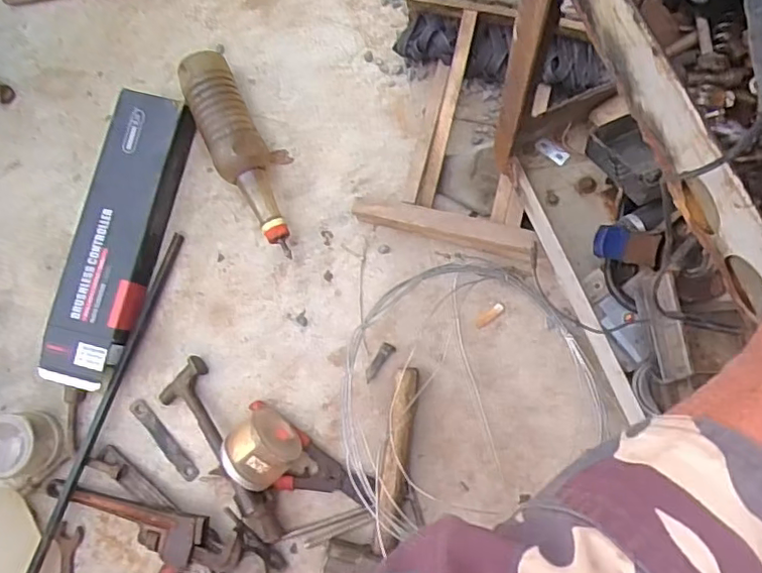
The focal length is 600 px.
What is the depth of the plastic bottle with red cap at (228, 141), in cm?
82.5
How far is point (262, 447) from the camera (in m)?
0.72
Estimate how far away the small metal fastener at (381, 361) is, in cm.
81.6
